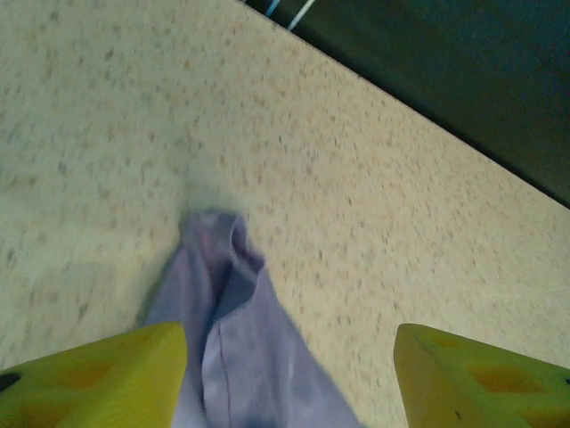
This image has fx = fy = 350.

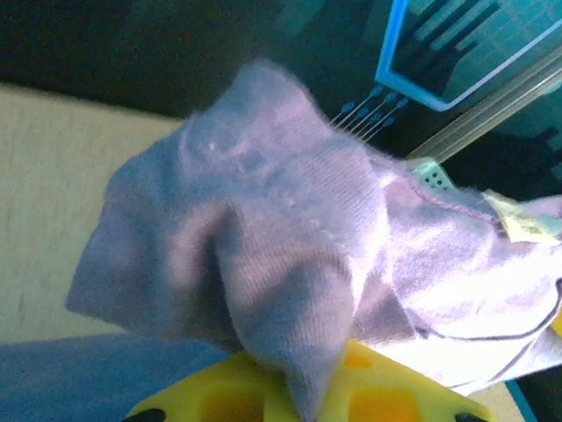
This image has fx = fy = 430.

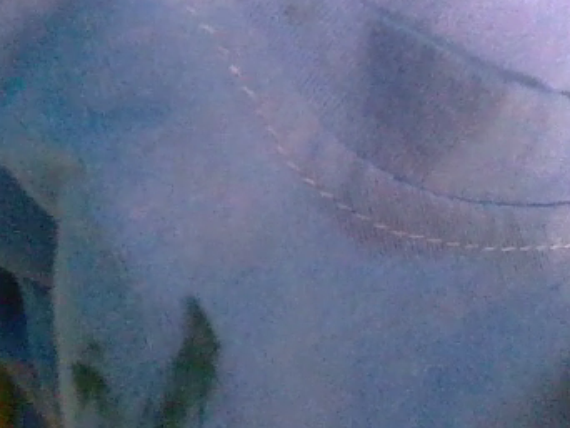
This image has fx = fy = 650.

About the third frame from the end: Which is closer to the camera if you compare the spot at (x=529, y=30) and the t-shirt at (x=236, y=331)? The t-shirt at (x=236, y=331).
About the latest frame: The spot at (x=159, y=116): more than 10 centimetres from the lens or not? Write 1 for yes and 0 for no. 0
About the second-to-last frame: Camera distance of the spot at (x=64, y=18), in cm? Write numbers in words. Thirty-two centimetres.
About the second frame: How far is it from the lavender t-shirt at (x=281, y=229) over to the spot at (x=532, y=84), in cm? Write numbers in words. Seventy-four centimetres.
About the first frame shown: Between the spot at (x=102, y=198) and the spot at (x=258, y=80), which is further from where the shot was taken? The spot at (x=258, y=80).
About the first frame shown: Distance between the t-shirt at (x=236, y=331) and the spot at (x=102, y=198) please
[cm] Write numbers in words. Nine centimetres.
